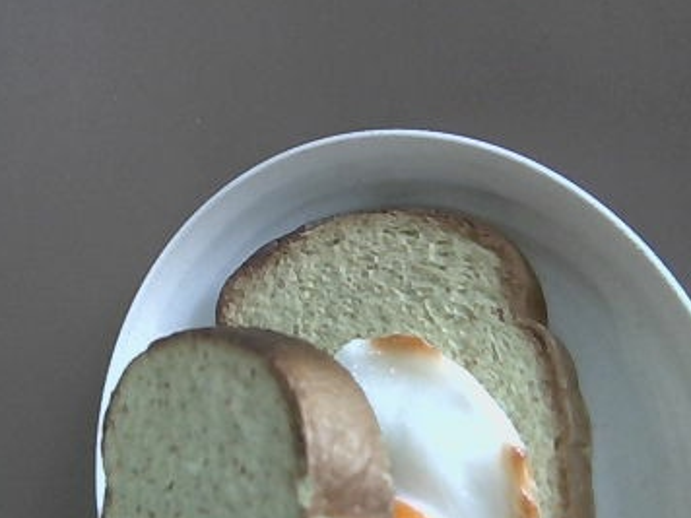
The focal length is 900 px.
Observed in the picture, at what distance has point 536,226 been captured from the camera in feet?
0.804

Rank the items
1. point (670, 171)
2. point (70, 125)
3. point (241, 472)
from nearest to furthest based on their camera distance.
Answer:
1. point (241, 472)
2. point (670, 171)
3. point (70, 125)

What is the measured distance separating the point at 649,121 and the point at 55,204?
0.229 metres

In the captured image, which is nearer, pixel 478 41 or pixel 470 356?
pixel 470 356

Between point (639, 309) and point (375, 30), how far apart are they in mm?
121

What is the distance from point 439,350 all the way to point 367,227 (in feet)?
0.136

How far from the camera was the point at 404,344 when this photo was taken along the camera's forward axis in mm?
246

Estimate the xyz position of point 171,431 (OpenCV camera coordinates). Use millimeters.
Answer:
(-29, 29, 148)

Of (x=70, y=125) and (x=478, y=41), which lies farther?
(x=70, y=125)

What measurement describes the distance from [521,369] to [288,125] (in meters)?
0.118

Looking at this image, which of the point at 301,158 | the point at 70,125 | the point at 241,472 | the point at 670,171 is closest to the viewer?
the point at 241,472

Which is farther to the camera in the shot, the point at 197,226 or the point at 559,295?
the point at 197,226

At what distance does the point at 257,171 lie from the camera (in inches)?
10.87

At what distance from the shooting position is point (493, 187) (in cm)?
24.6

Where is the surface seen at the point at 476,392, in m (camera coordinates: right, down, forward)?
(0.034, 0.035, 0.236)

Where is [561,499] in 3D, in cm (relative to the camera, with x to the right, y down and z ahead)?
(5.3, 6.0, 22.9)

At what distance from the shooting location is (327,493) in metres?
0.123

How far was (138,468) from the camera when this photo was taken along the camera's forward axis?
15.4 centimetres

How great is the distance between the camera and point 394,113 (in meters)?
0.283

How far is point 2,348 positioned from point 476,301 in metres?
0.220

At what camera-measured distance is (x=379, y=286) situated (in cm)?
25.6

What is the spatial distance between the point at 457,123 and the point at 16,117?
0.666 feet

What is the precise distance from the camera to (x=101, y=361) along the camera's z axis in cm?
33.9
